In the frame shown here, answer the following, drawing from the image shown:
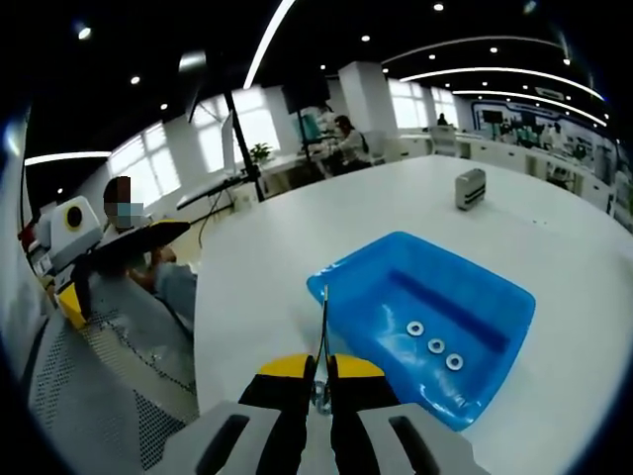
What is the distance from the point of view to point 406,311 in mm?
186

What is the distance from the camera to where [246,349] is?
0.19m

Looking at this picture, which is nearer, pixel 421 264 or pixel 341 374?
pixel 341 374

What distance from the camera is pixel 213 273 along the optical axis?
33.9 cm

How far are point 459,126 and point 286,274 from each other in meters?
7.29

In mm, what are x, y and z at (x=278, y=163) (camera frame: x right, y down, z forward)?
(-442, -969, 2071)

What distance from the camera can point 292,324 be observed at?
8.27 inches

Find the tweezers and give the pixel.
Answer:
(323, 321)

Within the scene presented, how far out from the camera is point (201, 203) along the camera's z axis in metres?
3.73

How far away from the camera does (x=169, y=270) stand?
68.6cm

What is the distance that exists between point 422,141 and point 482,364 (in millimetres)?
3253

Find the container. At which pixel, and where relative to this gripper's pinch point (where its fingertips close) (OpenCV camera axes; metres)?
(495, 287), offset (0.140, -0.034, 0.000)

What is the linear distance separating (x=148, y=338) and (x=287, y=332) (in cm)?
16.1

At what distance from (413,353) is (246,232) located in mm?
429

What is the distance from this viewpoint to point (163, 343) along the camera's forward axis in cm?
17.3

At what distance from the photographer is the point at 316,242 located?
1.142 feet

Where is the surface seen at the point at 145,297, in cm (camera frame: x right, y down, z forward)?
(-21.7, 5.4, 19.0)

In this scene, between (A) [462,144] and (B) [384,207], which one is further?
(A) [462,144]

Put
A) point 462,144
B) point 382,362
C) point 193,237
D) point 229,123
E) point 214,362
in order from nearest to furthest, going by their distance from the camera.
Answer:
point 382,362, point 214,362, point 229,123, point 462,144, point 193,237
